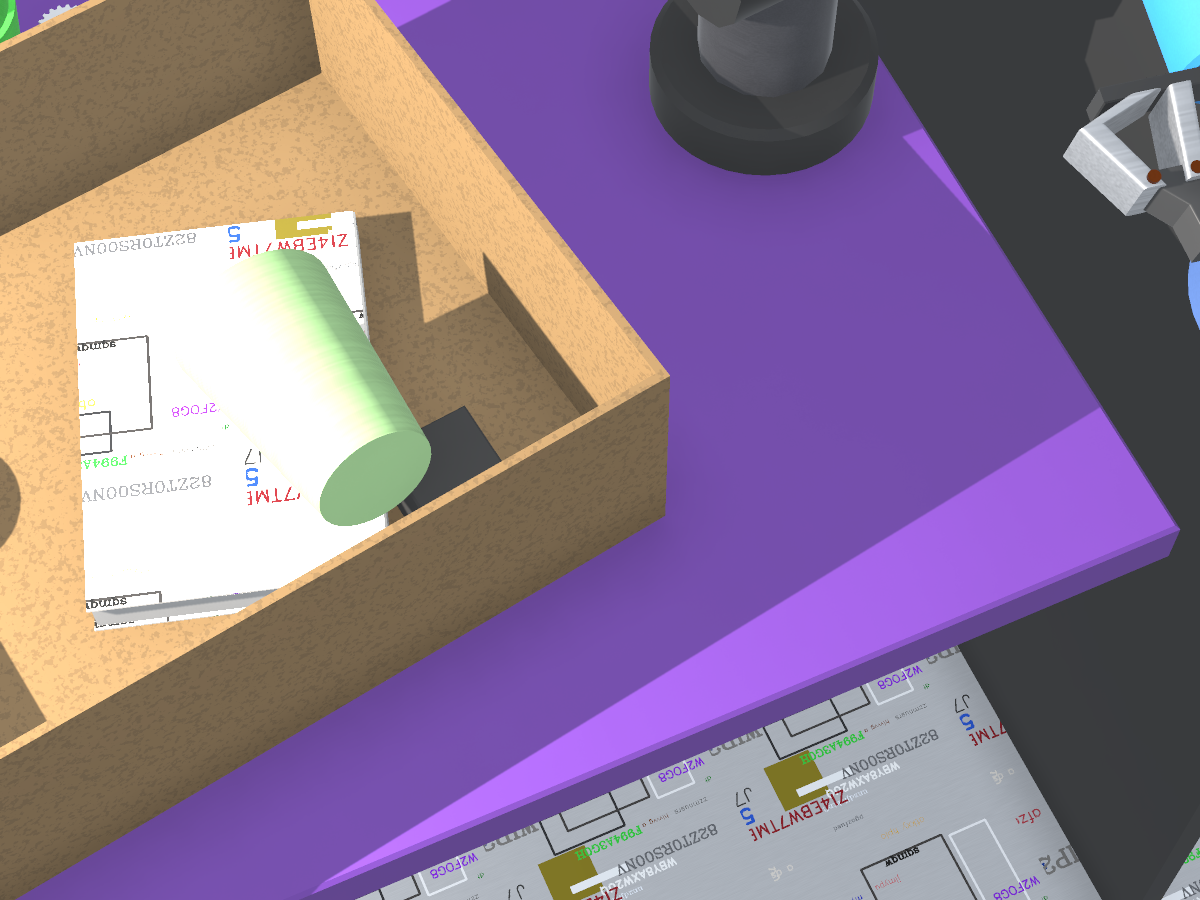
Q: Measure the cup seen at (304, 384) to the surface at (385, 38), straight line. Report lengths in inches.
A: 6.7 inches.
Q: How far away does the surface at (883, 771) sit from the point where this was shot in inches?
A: 67.9 inches.
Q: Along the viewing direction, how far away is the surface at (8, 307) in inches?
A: 43.3 inches.
